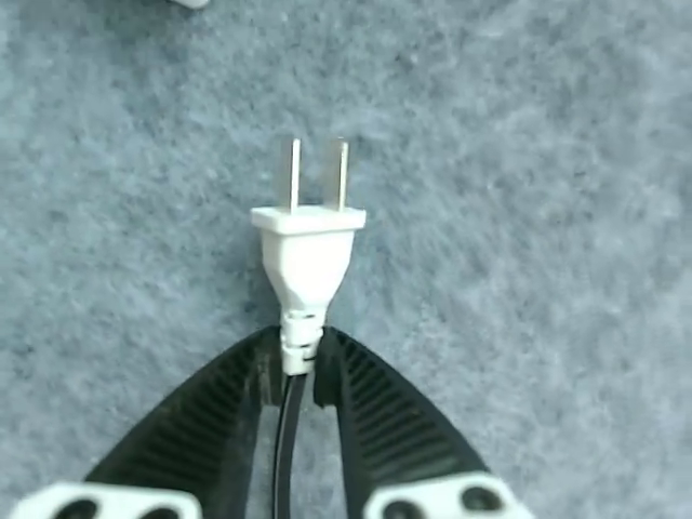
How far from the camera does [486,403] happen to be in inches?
5.45

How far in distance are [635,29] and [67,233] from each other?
16.0cm

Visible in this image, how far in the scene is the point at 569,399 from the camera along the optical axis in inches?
5.40

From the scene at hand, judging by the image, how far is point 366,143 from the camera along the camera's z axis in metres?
0.131

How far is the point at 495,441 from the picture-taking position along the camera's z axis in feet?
0.460

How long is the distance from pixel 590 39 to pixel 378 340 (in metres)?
0.098

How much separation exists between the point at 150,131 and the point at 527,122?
0.327 feet

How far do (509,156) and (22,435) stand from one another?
6.21 inches

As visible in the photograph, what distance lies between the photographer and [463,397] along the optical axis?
13.8 cm

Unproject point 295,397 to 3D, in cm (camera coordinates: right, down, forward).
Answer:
(-1.1, 3.5, 12.3)

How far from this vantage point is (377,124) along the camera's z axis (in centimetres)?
13.1

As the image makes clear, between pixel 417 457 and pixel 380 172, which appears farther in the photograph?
pixel 380 172

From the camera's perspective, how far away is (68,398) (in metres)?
0.140

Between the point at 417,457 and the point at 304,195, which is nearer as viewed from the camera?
the point at 417,457

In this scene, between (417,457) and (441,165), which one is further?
(441,165)

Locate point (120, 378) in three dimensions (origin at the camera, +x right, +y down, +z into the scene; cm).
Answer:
(-6.2, 3.5, 13.9)

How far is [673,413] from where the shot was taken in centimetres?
13.9

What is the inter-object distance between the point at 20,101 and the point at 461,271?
0.124 m

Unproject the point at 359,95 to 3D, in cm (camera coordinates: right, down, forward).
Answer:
(0.5, -4.2, 13.0)

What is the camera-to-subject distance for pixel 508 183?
0.133 m

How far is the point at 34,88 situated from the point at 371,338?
11.1 cm
